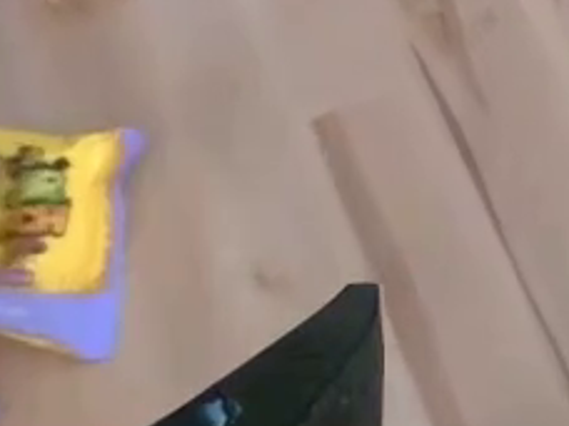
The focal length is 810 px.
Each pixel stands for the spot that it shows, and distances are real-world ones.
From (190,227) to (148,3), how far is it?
9.3 centimetres

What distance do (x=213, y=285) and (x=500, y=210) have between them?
99 millimetres

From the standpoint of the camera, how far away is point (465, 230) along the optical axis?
0.871 ft

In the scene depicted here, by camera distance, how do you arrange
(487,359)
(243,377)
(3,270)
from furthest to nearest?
1. (3,270)
2. (487,359)
3. (243,377)

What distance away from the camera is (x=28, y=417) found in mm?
292

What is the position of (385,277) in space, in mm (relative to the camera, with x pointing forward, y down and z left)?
(269, 21, -34)

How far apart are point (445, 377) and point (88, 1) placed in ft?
0.652

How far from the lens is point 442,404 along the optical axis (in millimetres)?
252

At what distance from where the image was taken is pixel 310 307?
0.900 feet

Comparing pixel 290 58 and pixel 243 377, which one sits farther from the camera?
pixel 290 58

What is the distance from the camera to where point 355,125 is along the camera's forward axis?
0.944 ft

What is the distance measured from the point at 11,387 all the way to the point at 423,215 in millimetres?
147

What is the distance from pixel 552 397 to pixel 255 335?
9.9 cm

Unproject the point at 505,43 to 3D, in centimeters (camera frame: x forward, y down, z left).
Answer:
(28.0, -6.1, -7.8)

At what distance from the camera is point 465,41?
28.4cm

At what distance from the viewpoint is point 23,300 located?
28.4 centimetres

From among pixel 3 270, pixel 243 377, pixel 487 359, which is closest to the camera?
pixel 243 377

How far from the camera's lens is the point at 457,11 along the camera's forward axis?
0.288 m

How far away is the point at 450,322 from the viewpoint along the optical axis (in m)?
0.259

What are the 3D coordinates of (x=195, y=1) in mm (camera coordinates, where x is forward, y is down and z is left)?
(321, -80, 32)

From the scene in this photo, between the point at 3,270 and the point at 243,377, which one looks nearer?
the point at 243,377

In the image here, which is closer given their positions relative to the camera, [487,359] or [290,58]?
[487,359]

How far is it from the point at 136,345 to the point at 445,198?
4.47 inches
